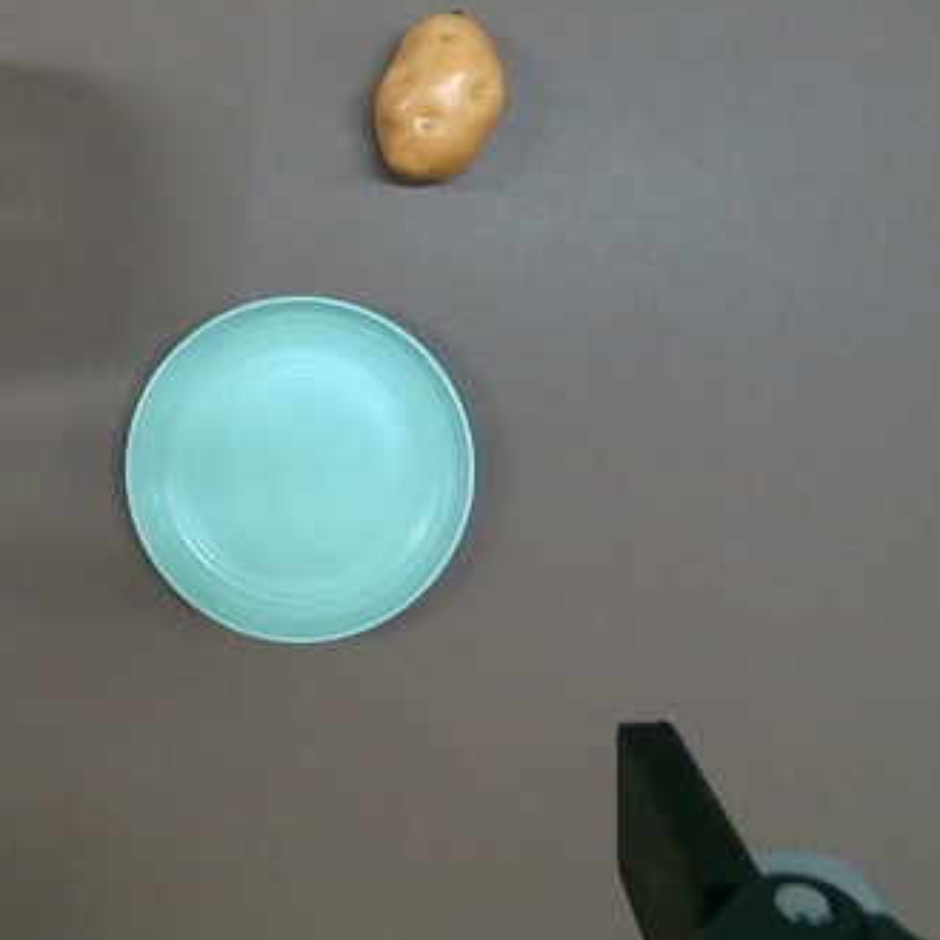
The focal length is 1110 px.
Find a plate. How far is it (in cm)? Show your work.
Location: (304, 470)
Opposite edges: (124, 471), (475, 471)
Apparent size = 475 − 124 = 351 px
Actual size ≈ 20.1 cm
Distance from the camera = focal length × actual size / apparent size = 1110 × 20.1 / 351 = 63.6 cm
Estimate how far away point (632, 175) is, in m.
0.645
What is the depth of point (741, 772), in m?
0.660
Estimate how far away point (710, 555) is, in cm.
65.4
